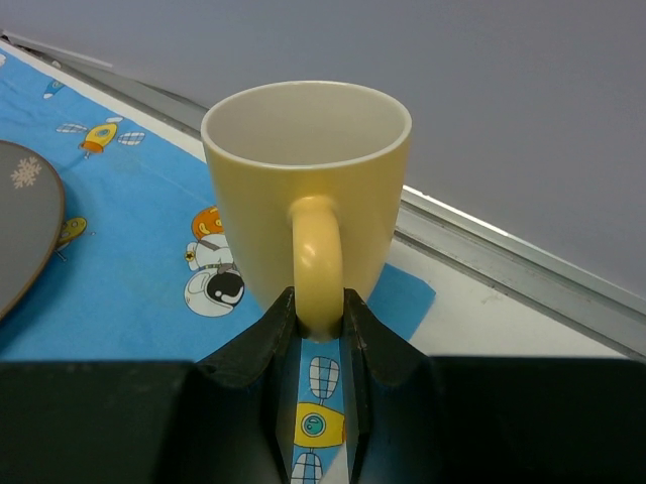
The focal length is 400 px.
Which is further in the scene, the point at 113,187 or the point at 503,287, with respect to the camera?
the point at 113,187

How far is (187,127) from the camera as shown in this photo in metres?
0.34

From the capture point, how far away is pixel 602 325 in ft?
0.73

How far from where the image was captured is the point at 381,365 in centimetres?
7.6

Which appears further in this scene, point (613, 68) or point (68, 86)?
point (68, 86)

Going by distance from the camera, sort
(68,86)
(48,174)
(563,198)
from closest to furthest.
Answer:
(563,198) → (48,174) → (68,86)

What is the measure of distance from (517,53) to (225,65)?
0.679 feet

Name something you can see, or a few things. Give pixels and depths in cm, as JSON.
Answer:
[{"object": "yellow mug", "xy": [303, 171], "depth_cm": 12.3}, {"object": "blue cartoon-print mat", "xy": [131, 262], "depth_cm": 25.0}, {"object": "metal edge strip", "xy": [505, 252], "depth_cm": 25.3}]

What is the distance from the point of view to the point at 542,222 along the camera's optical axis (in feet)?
0.77

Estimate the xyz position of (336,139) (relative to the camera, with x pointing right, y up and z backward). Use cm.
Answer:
(0.8, 4.6, -18.3)

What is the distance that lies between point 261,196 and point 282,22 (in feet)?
0.53

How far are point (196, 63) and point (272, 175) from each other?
24.3cm

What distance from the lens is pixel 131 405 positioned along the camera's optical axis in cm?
3.2

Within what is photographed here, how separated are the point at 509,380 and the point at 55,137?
1.263 ft

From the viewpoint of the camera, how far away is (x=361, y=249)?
0.15 metres

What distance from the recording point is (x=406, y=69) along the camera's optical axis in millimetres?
214

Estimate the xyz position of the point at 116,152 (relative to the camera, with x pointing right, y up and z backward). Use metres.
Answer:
(-0.161, 0.070, -0.313)

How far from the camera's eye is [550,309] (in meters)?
0.23
